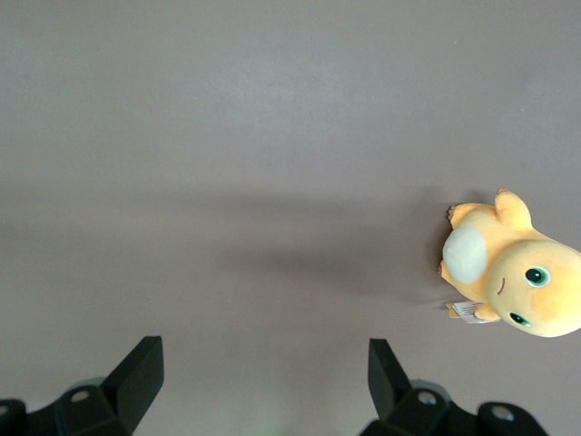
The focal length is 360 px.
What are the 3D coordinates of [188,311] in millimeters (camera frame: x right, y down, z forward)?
(-179, 159, 600)

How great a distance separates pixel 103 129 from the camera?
0.52 meters

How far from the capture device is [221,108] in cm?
51.8

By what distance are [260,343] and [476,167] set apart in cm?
44.7

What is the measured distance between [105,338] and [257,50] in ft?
1.71

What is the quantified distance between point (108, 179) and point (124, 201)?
0.04 metres

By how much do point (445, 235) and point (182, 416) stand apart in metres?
0.56

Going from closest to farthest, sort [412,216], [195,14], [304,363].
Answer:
[195,14] < [412,216] < [304,363]

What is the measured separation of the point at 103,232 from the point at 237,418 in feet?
1.33

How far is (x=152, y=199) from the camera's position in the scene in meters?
0.55

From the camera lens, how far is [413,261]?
58.2 cm

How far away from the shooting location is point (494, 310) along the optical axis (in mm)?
537

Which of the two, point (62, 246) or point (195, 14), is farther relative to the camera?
point (62, 246)

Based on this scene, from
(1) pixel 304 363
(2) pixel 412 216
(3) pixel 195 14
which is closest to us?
(3) pixel 195 14

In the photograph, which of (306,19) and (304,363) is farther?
(304,363)

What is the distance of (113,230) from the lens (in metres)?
0.56

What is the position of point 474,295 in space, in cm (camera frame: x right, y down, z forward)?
(25.9, 11.7, 52.6)

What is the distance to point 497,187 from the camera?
555mm

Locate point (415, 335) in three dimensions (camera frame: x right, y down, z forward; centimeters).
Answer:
(20.4, 20.6, 61.8)

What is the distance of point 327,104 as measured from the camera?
0.52 metres

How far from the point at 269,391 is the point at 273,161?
1.345ft

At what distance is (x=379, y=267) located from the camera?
586 millimetres
